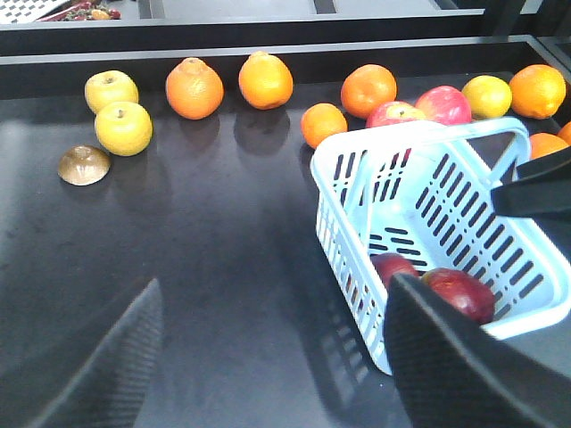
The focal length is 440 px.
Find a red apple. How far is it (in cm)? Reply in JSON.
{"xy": [444, 106], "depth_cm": 68.3}
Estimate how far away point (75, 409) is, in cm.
6.9
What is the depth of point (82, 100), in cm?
76.0
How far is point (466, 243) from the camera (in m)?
0.533
